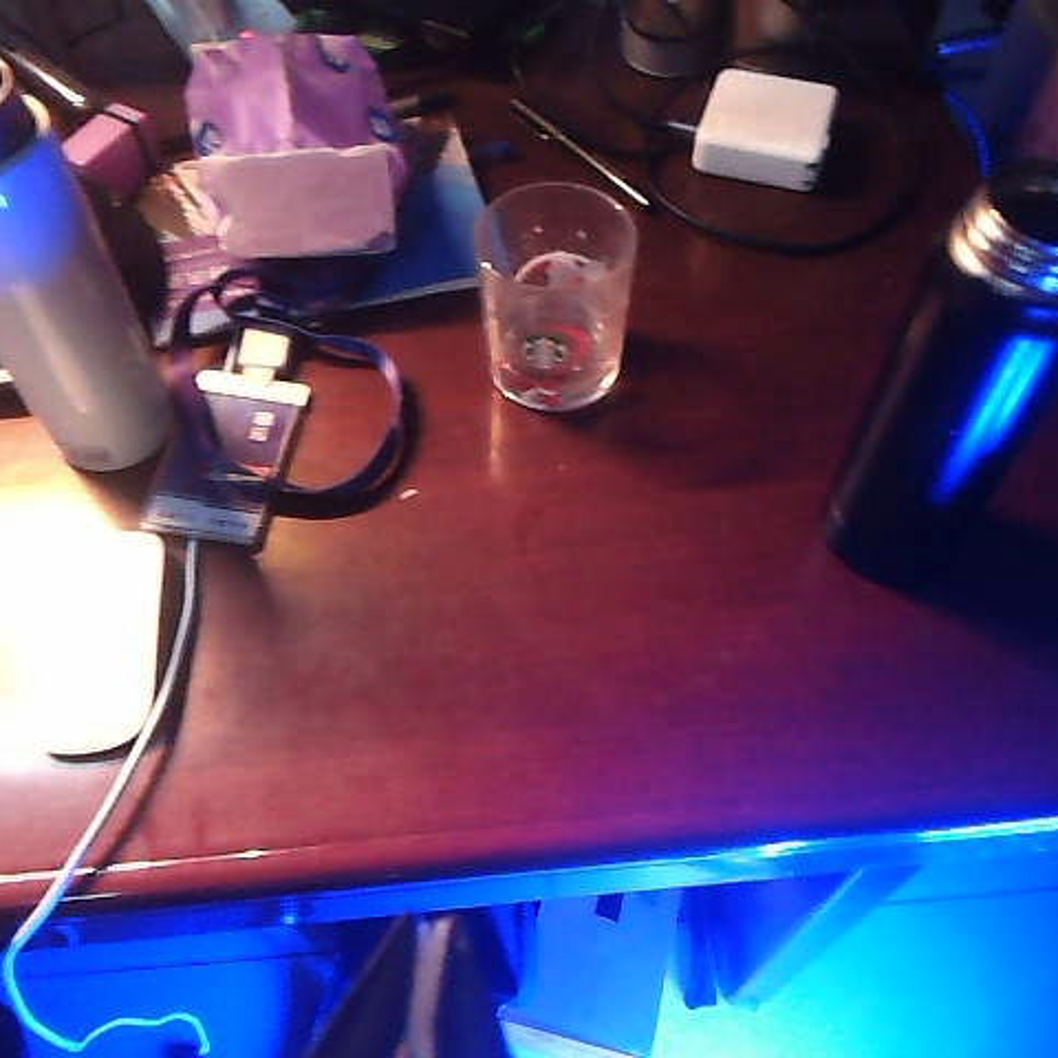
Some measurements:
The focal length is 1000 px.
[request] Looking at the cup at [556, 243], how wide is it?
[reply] 2.8 inches.
